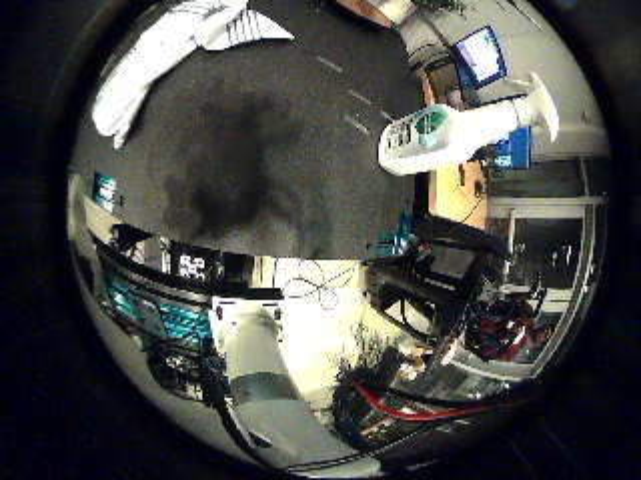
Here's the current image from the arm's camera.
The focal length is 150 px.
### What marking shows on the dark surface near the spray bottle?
Short, pale dashed lines

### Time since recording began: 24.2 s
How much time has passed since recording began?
24.2 seconds have passed since recording began.

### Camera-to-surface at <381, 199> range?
25.6cm.

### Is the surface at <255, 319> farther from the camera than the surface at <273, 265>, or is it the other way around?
The surface at <273, 265>.

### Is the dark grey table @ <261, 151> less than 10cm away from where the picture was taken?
No.

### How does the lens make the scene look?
Round and warped, like a fisheye view

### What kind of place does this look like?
A cluttered lab or office

